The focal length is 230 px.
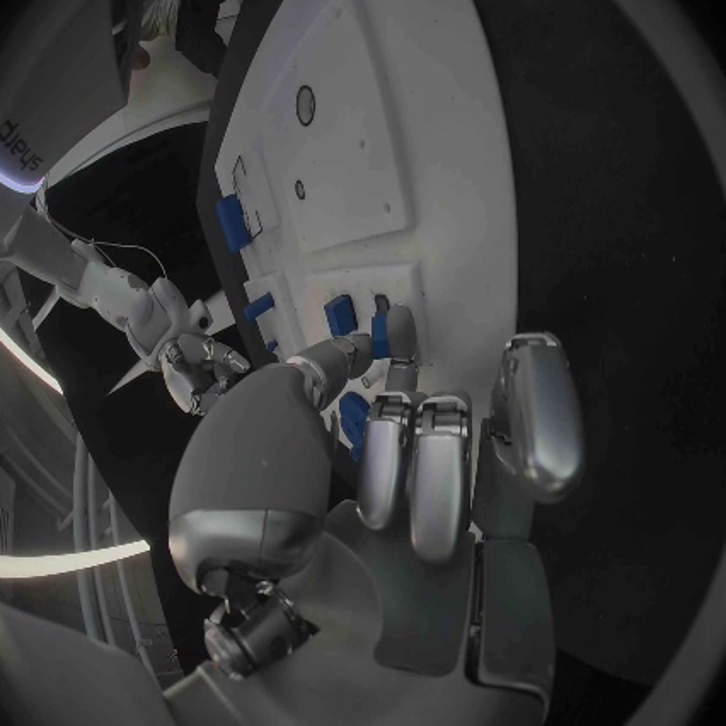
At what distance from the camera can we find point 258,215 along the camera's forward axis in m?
0.19

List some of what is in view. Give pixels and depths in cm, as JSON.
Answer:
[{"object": "blue pegs", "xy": [336, 314], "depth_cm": 15.3}]

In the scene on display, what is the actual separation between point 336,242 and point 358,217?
0.03 m

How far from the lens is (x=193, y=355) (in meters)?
0.29

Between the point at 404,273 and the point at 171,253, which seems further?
the point at 171,253

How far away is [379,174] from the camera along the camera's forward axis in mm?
99

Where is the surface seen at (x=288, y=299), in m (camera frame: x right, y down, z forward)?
(-0.084, -0.059, 0.254)

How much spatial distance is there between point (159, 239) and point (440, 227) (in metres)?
1.83

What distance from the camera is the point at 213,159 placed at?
285 mm

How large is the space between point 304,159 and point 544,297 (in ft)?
0.49

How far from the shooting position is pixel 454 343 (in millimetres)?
119

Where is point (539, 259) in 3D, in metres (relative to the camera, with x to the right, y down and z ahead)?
(0.070, -0.033, 0.075)

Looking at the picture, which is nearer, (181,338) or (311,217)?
(311,217)

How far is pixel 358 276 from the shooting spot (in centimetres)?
14.3

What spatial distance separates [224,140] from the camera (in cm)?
22.4

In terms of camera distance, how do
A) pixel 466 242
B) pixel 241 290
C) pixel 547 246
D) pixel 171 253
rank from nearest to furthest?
pixel 547 246 → pixel 466 242 → pixel 241 290 → pixel 171 253

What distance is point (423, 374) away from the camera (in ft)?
0.48

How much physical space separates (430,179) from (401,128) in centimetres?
2.5
